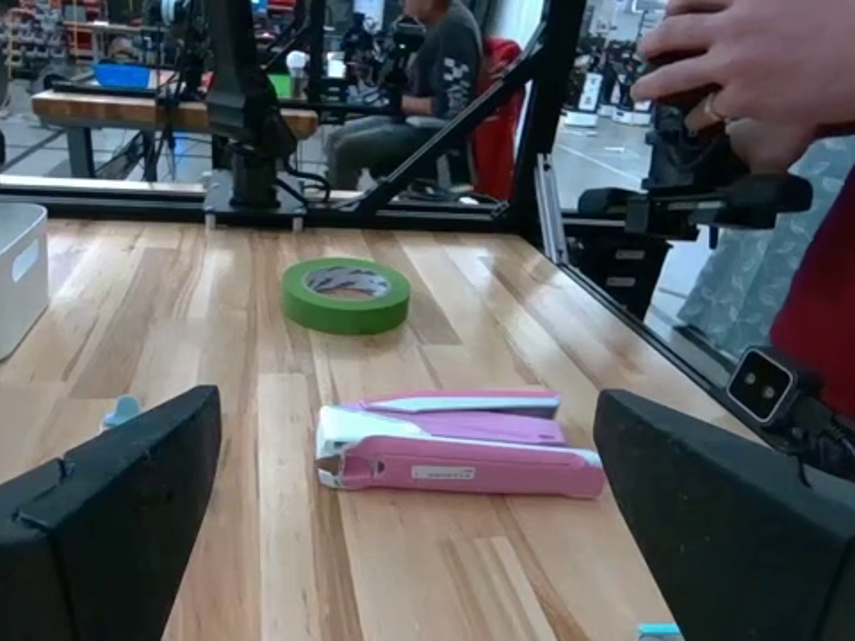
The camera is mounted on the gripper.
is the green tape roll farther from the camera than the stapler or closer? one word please farther
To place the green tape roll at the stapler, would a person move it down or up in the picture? down
